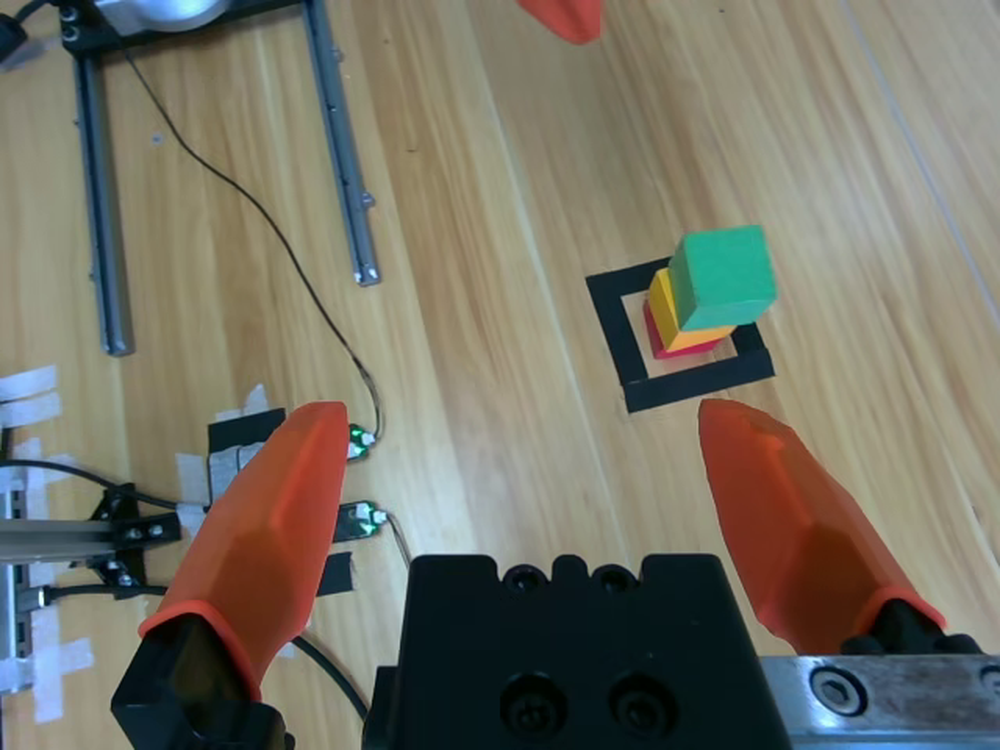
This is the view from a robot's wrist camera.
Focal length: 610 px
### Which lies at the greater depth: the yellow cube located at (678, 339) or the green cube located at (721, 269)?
yellow cube

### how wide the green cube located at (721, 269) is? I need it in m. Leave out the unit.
0.050

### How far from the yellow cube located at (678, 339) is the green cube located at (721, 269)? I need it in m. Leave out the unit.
0.063

